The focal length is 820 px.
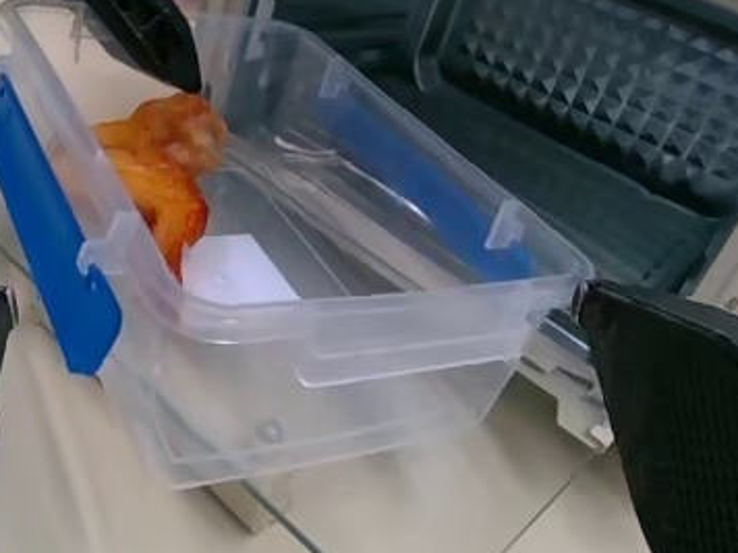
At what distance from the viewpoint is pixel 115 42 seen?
0.293 meters

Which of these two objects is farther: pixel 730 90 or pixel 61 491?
pixel 730 90

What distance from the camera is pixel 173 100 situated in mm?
319

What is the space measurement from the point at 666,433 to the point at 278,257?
0.257 metres

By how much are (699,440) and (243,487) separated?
19.8 centimetres

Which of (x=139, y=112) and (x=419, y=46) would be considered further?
(x=419, y=46)

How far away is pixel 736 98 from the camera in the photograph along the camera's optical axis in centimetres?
42.8

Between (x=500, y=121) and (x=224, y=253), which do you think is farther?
(x=500, y=121)

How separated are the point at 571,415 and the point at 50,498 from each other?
190 mm

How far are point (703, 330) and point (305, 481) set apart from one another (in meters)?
0.211

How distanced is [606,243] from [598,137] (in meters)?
0.090

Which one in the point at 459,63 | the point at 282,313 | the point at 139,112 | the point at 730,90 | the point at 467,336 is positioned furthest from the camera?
the point at 459,63

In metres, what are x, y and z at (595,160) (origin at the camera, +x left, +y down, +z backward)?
(-0.131, -0.069, -0.497)

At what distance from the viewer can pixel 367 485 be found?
283mm

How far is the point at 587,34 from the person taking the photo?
48.1 cm

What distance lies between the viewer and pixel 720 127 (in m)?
0.441

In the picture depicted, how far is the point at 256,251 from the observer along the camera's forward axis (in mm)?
330

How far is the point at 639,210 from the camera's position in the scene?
1.531 ft

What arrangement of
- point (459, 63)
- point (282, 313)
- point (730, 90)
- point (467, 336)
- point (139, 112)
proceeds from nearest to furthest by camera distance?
point (282, 313) < point (467, 336) < point (139, 112) < point (730, 90) < point (459, 63)

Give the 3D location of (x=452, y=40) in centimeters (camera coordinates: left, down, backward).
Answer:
(-5.3, -15.4, -53.9)

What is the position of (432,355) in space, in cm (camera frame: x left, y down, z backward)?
(-1.5, 1.9, -21.0)

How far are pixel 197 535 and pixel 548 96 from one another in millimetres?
356

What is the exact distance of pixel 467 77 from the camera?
543 millimetres
